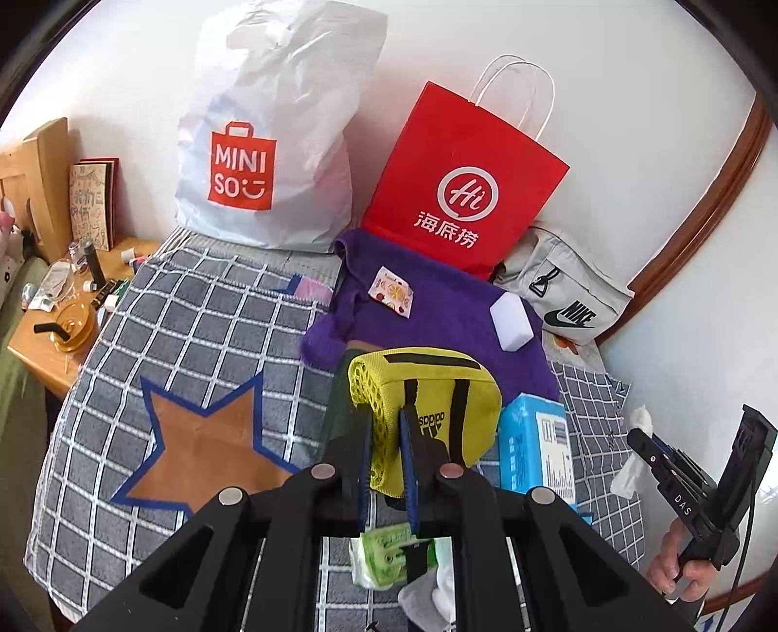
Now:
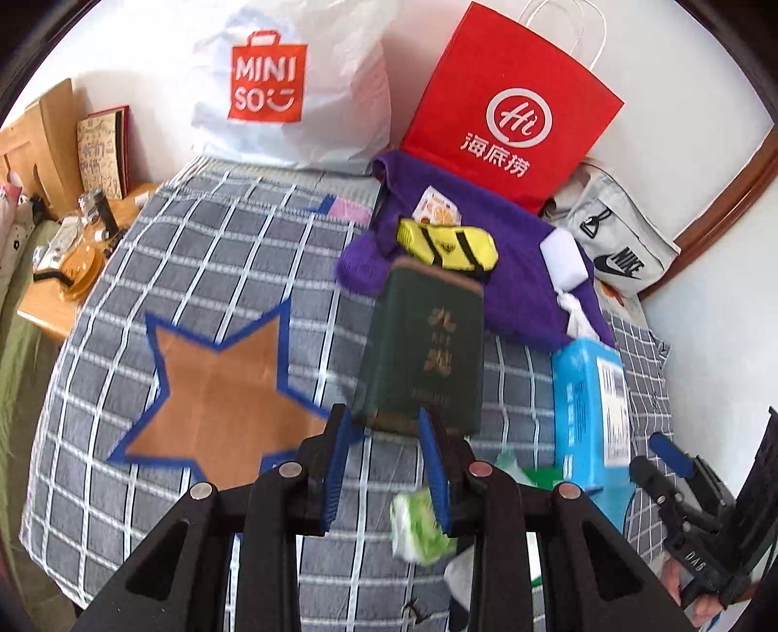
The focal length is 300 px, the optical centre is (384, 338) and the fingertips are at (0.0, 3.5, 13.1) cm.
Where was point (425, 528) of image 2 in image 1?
[377, 560]
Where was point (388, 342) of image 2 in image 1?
[346, 406]
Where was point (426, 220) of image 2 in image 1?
[380, 297]
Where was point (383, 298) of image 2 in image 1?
[340, 371]
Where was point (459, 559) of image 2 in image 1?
[410, 586]
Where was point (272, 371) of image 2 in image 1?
[248, 433]
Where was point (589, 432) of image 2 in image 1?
[529, 479]
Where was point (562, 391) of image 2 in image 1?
[505, 443]
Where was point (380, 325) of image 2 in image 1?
[338, 394]
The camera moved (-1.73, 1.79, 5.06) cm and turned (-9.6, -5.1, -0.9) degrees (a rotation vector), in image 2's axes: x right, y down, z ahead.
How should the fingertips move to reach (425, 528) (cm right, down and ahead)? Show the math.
Match in image 1: (377, 560)
Lens distortion: too large to triangulate
Depth ≈ 17.4 cm
Right of the camera ≈ 2.8 cm
Down from the camera ≈ 13.1 cm
Offset = (right, down, depth) - fingertips = (2.8, 13.1, 17.4) - (0.0, 3.5, 13.1) = (2.8, 9.6, 4.3) cm
Would closing now pinch that exact spot? no
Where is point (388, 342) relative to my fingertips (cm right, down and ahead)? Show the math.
Match in image 1: (346, 406)
Lens distortion: too large to triangulate
Depth ≈ 18.8 cm
Right of the camera = (x - centre x) × depth / focal length = (388 - 384) × 18.8 / 300 = 0.3 cm
Down from the camera = (y - centre y) × depth / focal length = (342 - 338) × 18.8 / 300 = 0.3 cm
Offset = (right, down, depth) - fingertips = (0.3, 0.3, 18.8) - (0.0, 3.5, 13.1) = (0.3, -3.2, 5.7) cm
Would closing now pinch that exact spot? no
